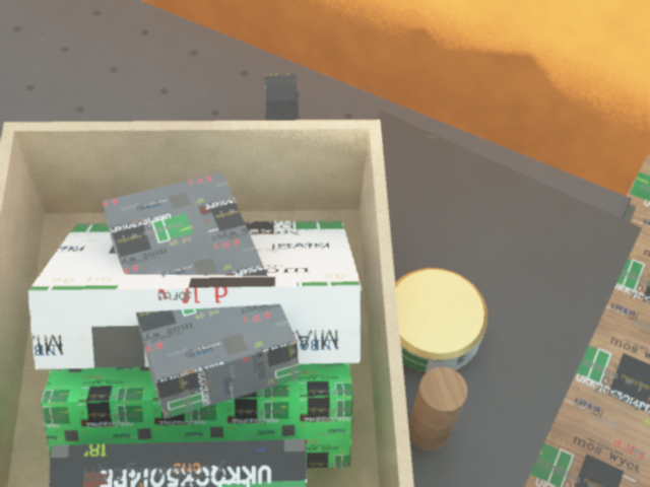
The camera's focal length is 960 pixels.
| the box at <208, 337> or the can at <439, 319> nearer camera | the box |
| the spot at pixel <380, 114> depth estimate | 93.6cm |
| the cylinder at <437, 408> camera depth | 68.7cm |
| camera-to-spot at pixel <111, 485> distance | 61.7cm |
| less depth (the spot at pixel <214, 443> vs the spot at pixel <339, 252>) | the spot at pixel <214, 443> |
